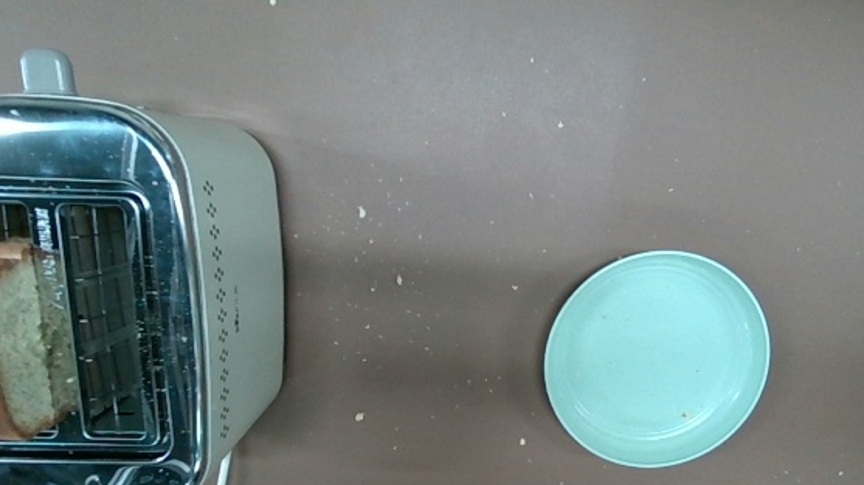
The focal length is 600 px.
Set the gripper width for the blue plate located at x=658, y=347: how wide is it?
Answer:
19.9 centimetres
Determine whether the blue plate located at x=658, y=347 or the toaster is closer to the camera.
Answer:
the toaster
